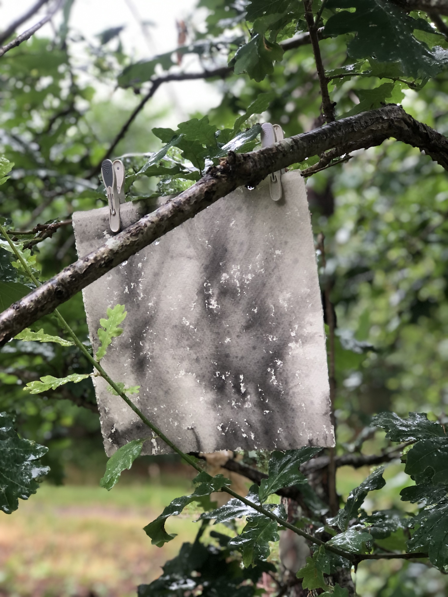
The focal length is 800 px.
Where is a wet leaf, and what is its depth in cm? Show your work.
Location: (181, 503)
Edge pixels: (150, 536), (222, 474)
Span in the image = sqrt((222 - 150)**2 + (536 - 474)**2) = 95 px
True span ~ 8.4 cm
Depth = focal length * true span / span in the image = 800 * 8.4 / 95 = 70.7 cm
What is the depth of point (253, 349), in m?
0.73
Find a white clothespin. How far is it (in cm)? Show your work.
Location: (267, 142)
Edge pixels: (269, 122), (277, 200)
Span in the image = sqrt((277 - 269)**2 + (200 - 122)**2) = 78 px
True span ~ 7.1 cm
Depth = focal length * true span / span in the image = 800 * 7.1 / 78 = 72.8 cm
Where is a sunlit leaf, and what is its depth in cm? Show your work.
Location: (53, 382)
Edge pixels: (23, 388), (89, 375)
Span in the image = sqrt((89 - 23)**2 + (388 - 375)**2) = 67 px
True span ~ 6.0 cm
Depth = focal length * true span / span in the image = 800 * 6.0 / 67 = 71.6 cm
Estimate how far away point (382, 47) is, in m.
0.69
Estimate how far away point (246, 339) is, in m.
0.73
